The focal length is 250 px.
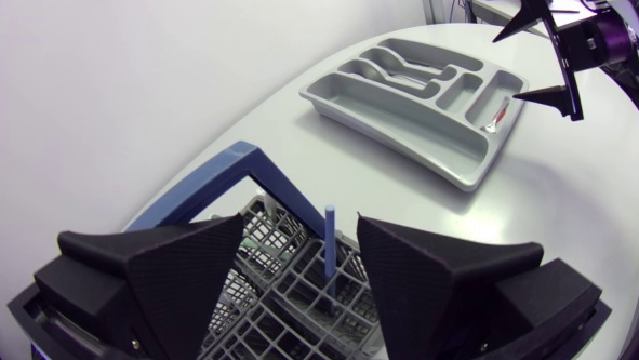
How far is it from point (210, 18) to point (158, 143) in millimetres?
319

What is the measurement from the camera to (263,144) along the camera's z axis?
0.478m

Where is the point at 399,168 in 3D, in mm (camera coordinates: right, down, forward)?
(111, -15, 326)

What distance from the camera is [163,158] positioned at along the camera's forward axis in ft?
1.663

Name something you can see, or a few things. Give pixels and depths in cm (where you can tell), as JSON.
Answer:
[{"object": "blue handle", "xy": [234, 171], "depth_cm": 9.5}, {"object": "upright blue stick", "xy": [329, 247]}]

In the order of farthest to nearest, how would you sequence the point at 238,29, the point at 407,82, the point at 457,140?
the point at 238,29 → the point at 407,82 → the point at 457,140

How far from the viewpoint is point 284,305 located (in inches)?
5.54

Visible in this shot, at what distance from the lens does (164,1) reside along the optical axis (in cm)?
34.5

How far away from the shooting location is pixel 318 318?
13.2cm

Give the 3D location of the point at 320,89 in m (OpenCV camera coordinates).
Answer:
(0.003, -0.182, 0.468)

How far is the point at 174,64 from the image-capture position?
0.433 m

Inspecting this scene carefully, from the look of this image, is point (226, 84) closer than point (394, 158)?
No

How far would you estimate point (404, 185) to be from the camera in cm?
30.7

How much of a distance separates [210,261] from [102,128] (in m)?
0.542

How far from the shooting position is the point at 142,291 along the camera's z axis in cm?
4.3

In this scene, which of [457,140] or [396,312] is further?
[457,140]

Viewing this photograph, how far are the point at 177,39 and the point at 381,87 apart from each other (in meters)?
0.447

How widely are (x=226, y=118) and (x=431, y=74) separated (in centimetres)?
49.2
